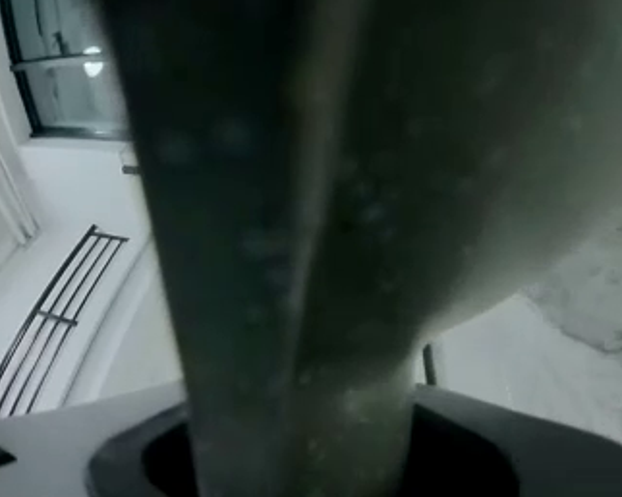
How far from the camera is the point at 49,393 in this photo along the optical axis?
6.321 feet

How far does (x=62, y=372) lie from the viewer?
2066 millimetres

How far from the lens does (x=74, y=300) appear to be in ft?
8.931

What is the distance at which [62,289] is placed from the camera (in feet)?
9.097

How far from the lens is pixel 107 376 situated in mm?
2201

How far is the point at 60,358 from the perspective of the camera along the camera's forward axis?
2.143 meters

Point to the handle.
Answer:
[255, 225]

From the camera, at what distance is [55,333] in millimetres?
2423

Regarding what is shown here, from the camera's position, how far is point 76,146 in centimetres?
269.2
